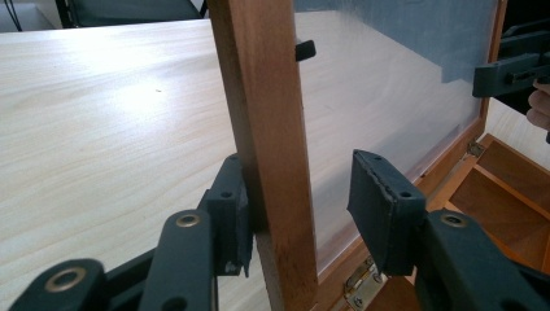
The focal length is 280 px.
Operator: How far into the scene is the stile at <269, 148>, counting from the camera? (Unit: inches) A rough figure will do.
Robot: The camera is 3 in from the stile at <269, 148>.
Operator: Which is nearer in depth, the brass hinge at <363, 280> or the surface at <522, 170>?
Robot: Going with the brass hinge at <363, 280>.
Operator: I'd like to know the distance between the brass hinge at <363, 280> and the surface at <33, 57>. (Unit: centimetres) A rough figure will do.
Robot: That's roughly 31 cm.
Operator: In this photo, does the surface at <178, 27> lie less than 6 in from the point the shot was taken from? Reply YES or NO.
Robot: NO
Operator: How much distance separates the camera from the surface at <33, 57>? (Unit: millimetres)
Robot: 244 mm, roughly.
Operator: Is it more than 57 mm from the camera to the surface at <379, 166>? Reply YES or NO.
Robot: YES
